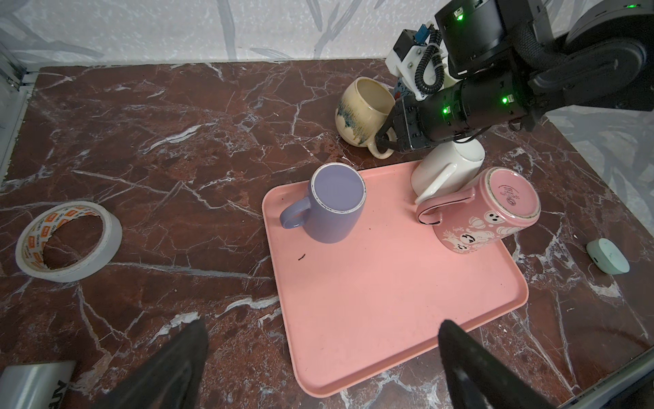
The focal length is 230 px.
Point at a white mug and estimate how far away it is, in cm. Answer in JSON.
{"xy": [448, 168], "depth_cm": 34.9}
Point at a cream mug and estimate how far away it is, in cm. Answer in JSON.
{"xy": [362, 109], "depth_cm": 37.3}
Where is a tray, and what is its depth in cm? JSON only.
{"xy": [371, 291], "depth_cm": 33.2}
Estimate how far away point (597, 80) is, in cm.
17.1
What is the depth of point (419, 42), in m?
0.295
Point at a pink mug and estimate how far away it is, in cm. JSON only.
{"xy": [478, 215], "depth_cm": 30.9}
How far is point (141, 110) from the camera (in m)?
0.408
